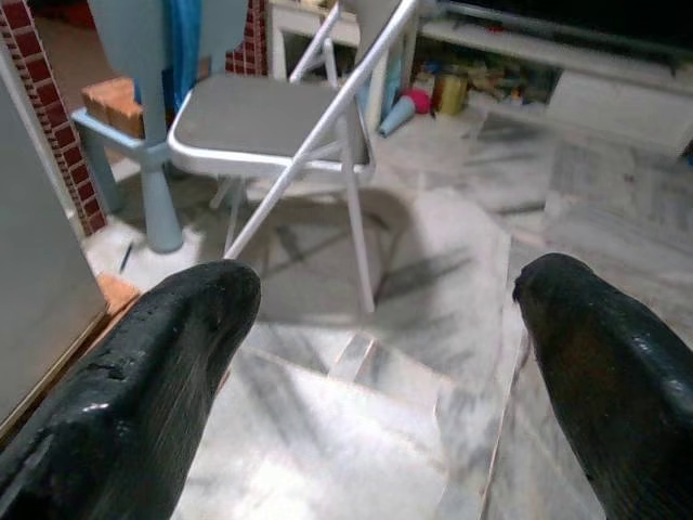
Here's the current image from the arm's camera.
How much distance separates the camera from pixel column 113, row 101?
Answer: 962 mm
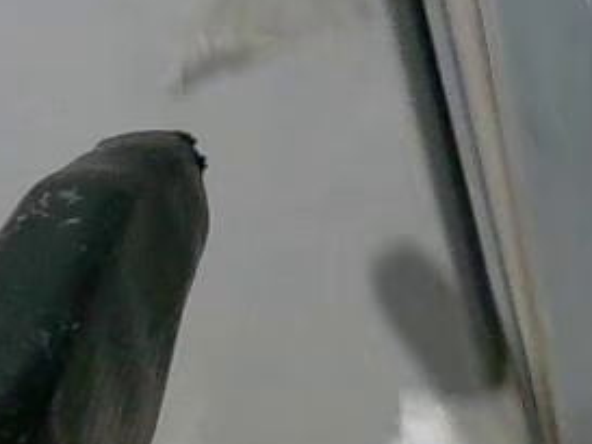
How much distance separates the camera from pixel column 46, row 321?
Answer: 66 mm
